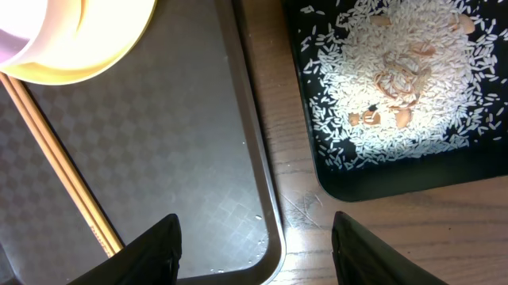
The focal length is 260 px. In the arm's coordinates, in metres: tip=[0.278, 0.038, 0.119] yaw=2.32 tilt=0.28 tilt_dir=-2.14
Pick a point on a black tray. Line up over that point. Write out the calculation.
Black tray: pixel (471, 163)
Spot straight below the gripper: (262, 158)
Error right in the image ≈ 0.156 m
Error up in the image ≈ 0.004 m
Image right, in the arm's axes = (cos(yaw), sin(yaw)) = (cos(2.32), sin(2.32)) = (-0.681, 0.732)
Image up, in the arm's axes = (-sin(yaw), cos(yaw)) = (-0.732, -0.681)
Move = error right × image right + error up × image up = 0.156 × (-0.681, 0.732) + 0.004 × (-0.732, -0.681) = (-0.109, 0.111) m
Target = tip + move = (0.278, 0.038) + (-0.109, 0.111) = (0.169, 0.149) m
Length of the move = √((-0.109)² + 0.111²) = 0.156 m
Lined up to begin with (within 0.02 m)? 0.156 ≥ 0.02, so no
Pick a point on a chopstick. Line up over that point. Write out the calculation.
Chopstick: pixel (55, 153)
Spot straight below the gripper: (262, 158)
Error right in the image ≈ -0.192 m
Error up in the image ≈ -0.001 m
Image right, in the arm's axes = (cos(yaw), sin(yaw)) = (cos(2.32), sin(2.32)) = (-0.681, 0.732)
Image up, in the arm's axes = (-sin(yaw), cos(yaw)) = (-0.732, -0.681)
Move = error right × image right + error up × image up = -0.192 × (-0.681, 0.732) + (-0.001) × (-0.732, -0.681) = (0.131, -0.140) m
Target = tip + move = (0.278, 0.038) + (0.131, -0.140) = (0.409, -0.102) m
Length of the move = √(0.131² + (-0.140)²) = 0.192 m
Lined up to begin with (within 0.02 m)? 0.192 ≥ 0.02, so no
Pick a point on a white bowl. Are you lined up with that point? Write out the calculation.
White bowl: pixel (40, 22)
Spot straight below the gripper: (262, 158)
Error right in the image ≈ -0.142 m
Error up in the image ≈ 0.097 m
Image right, in the arm's axes = (cos(yaw), sin(yaw)) = (cos(2.32), sin(2.32)) = (-0.681, 0.732)
Image up, in the arm's axes = (-sin(yaw), cos(yaw)) = (-0.732, -0.681)
Move = error right × image right + error up × image up = -0.142 × (-0.681, 0.732) + 0.097 × (-0.732, -0.681) = (0.026, -0.170) m
Target = tip + move = (0.278, 0.038) + (0.026, -0.170) = (0.304, -0.132) m
Length of the move = √(0.026² + (-0.170)²) = 0.172 m
Lined up (within 0.02 m)? 0.172 ≥ 0.02, so no
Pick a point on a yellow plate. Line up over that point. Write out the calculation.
Yellow plate: pixel (115, 19)
Spot straight below the gripper: (262, 158)
Error right in the image ≈ -0.121 m
Error up in the image ≈ 0.114 m
Image right, in the arm's axes = (cos(yaw), sin(yaw)) = (cos(2.32), sin(2.32)) = (-0.681, 0.732)
Image up, in the arm's axes = (-sin(yaw), cos(yaw)) = (-0.732, -0.681)
Move = error right × image right + error up × image up = -0.121 × (-0.681, 0.732) + 0.114 × (-0.732, -0.681) = (-0.001, -0.166) m
Target = tip + move = (0.278, 0.038) + (-0.001, -0.166) = (0.277, -0.128) m
Length of the move = √((-0.001)² + (-0.166)²) = 0.166 m
Lined up to begin with (within 0.02 m)? 0.166 ≥ 0.02, so no
